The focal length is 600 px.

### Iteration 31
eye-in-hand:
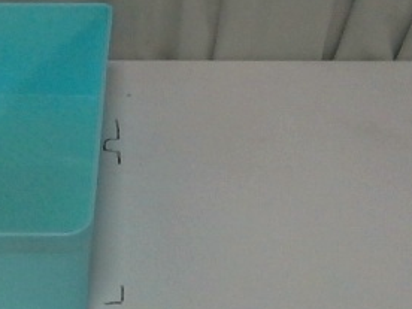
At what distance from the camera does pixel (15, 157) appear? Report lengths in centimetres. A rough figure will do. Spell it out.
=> fifty-three centimetres
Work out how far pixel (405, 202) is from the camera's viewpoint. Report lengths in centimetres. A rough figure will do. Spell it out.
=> fifty-four centimetres
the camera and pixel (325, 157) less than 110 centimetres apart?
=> yep
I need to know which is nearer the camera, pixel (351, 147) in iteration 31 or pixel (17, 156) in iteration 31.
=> pixel (17, 156) in iteration 31

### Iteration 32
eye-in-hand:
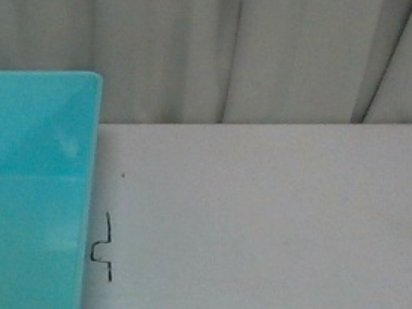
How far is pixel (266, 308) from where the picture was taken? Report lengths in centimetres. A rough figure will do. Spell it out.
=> forty-four centimetres

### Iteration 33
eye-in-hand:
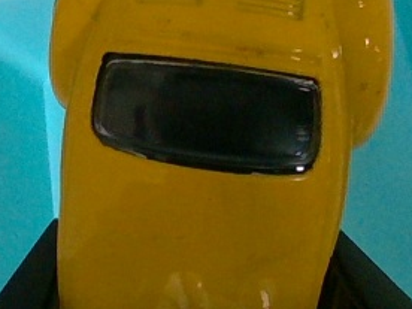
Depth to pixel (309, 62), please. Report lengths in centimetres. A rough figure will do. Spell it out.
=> seven centimetres
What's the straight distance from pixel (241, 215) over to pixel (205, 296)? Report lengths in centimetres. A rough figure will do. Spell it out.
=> one centimetre
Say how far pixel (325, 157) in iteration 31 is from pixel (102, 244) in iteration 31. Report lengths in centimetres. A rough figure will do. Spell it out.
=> twenty-four centimetres
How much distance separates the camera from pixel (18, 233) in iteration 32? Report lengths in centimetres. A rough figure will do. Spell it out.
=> forty-six centimetres

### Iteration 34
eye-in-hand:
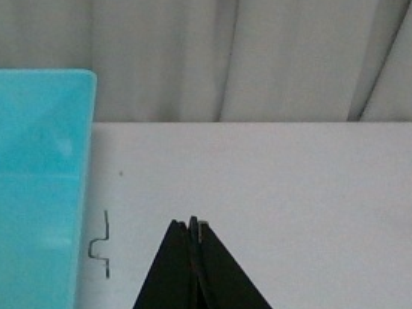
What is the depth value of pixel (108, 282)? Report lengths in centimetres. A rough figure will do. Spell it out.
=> forty-four centimetres
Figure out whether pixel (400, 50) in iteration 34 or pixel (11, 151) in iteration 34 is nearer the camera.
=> pixel (11, 151) in iteration 34
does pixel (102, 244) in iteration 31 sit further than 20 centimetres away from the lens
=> yep

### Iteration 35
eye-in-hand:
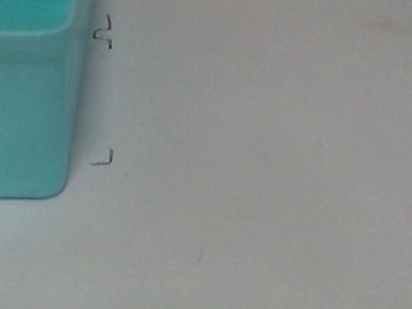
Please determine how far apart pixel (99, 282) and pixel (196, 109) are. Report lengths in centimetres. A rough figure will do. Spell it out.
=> seventeen centimetres
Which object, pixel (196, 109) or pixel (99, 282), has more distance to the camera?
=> pixel (196, 109)
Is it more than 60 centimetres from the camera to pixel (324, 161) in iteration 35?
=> nope
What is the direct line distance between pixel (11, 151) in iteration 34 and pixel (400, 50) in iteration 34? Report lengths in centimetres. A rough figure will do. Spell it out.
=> thirty-seven centimetres
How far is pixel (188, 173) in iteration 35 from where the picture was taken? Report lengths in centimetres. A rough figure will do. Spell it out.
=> thirty-seven centimetres
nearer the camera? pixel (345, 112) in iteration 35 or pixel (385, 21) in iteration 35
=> pixel (345, 112) in iteration 35
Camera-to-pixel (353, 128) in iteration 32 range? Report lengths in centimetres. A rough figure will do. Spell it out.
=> sixty-three centimetres
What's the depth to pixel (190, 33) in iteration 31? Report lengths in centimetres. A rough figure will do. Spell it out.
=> sixty-four centimetres
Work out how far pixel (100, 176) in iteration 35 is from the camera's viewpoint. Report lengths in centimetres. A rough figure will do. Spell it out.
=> thirty-six centimetres
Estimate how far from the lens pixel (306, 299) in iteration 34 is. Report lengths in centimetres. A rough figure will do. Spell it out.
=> forty-five centimetres
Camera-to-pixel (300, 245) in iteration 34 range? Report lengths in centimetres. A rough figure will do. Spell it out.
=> fifty centimetres
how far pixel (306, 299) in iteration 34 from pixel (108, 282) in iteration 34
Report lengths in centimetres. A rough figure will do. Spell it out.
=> fourteen centimetres
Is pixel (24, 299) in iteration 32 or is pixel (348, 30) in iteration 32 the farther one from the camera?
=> pixel (348, 30) in iteration 32
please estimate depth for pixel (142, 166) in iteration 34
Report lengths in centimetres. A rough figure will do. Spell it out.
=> fifty-five centimetres
